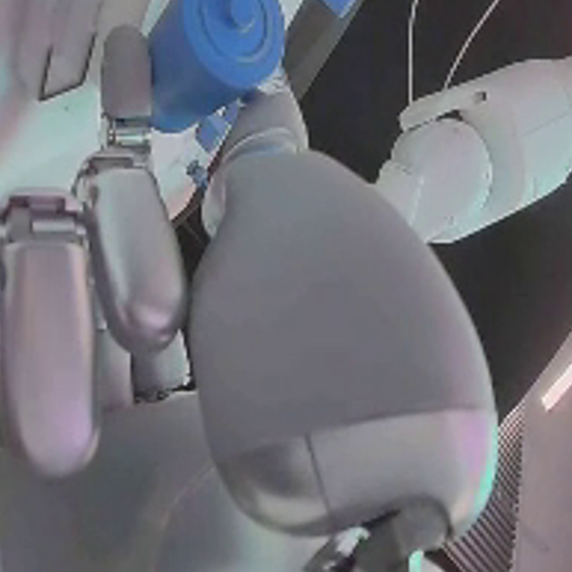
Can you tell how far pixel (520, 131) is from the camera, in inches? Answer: Somewhere near 12.7 inches.
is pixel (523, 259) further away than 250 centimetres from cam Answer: no
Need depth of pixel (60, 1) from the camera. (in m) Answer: 0.080 metres from the camera.
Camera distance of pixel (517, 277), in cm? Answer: Estimated at 109.3 centimetres.
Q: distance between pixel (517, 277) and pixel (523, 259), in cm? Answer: Just about 4.8 centimetres.
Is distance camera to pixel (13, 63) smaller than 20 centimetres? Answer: yes
